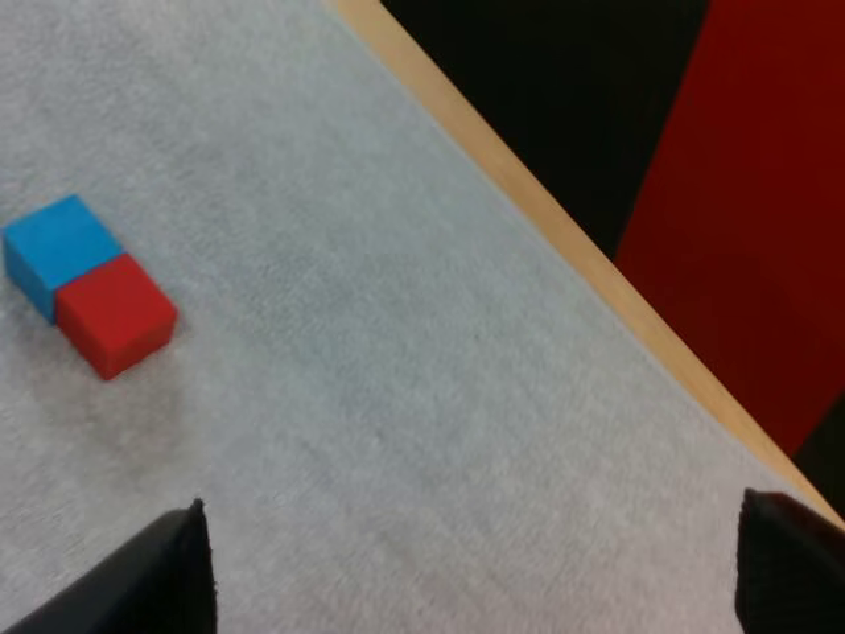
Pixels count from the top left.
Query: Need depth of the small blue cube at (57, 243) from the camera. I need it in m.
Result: 0.376m
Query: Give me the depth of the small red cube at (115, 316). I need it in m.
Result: 0.372m
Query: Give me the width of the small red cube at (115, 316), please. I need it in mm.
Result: 50mm
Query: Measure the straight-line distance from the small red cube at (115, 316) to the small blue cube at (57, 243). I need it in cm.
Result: 4.4cm
